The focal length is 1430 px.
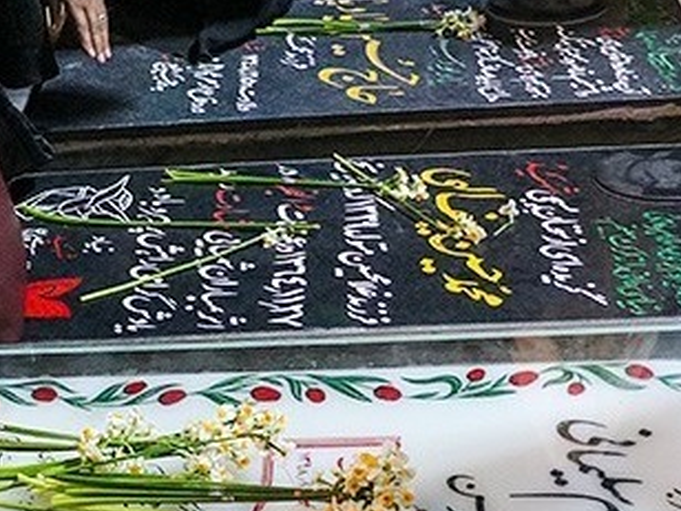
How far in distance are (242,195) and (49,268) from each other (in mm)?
394

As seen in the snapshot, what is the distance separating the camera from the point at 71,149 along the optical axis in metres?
2.82

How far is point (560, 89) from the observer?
2.87m

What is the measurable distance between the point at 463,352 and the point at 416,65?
1.18 meters

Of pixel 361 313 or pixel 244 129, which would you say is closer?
pixel 361 313

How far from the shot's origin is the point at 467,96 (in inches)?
113

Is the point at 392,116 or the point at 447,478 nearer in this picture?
the point at 447,478

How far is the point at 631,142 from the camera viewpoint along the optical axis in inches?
111

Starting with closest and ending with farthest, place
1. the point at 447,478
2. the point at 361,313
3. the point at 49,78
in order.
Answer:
the point at 447,478
the point at 361,313
the point at 49,78

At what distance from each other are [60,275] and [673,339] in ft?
3.44

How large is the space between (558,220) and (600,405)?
0.69 m

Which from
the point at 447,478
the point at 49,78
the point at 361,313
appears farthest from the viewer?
the point at 49,78

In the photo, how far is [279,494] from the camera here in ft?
5.67

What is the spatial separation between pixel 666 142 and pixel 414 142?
491mm

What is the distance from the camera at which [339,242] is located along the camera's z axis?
2.48 m

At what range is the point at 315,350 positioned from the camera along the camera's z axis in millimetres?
1977

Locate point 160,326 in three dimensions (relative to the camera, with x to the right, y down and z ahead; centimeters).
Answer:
(-29, 11, 229)

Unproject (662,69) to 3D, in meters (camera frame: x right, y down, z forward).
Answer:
(0.65, -0.37, 2.91)

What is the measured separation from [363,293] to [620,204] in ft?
1.71

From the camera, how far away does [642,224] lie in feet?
8.13

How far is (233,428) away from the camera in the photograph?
1790 mm

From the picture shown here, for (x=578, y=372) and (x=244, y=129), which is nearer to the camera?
(x=578, y=372)

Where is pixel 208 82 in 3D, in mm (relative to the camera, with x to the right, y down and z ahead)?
(-276, -361, 2972)
